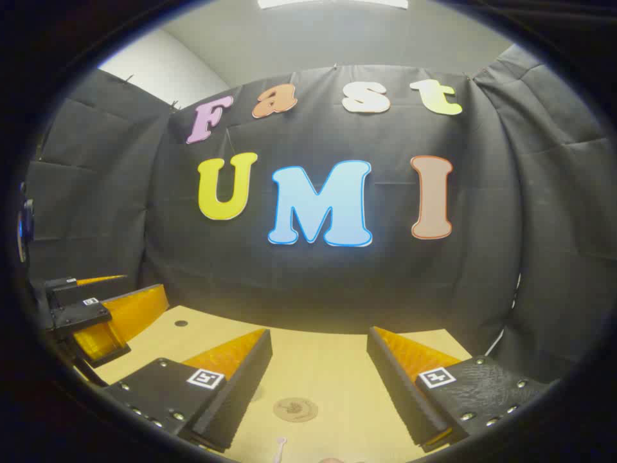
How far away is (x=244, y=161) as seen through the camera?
764 millimetres

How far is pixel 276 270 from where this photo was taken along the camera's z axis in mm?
709

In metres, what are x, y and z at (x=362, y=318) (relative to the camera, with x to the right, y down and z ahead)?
(0.181, 0.336, 0.628)

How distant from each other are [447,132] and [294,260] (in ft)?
2.608

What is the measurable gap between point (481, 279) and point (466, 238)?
6.93 inches

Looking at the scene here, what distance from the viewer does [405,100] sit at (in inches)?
23.93

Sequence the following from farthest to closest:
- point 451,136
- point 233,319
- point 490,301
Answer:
point 233,319, point 451,136, point 490,301

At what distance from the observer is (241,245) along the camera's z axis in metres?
0.749

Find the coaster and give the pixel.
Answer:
(295, 409)

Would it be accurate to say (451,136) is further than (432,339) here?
Yes

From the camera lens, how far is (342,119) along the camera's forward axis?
0.674 meters

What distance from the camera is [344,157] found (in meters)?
0.662

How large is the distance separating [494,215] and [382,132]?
1.738ft

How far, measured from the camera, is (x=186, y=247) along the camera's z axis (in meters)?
0.816

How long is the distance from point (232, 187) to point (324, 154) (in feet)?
1.271

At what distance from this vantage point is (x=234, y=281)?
747mm

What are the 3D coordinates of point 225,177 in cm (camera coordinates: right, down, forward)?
(-34.6, -25.3, 78.7)

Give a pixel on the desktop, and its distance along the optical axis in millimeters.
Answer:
(323, 360), 467 millimeters

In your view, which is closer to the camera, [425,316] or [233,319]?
[425,316]
